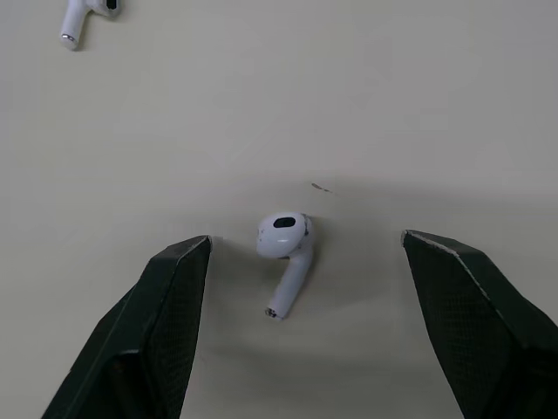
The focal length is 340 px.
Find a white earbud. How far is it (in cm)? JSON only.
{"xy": [285, 233], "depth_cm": 9.5}
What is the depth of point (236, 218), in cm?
10.9
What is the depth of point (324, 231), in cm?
10.9
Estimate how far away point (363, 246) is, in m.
0.107
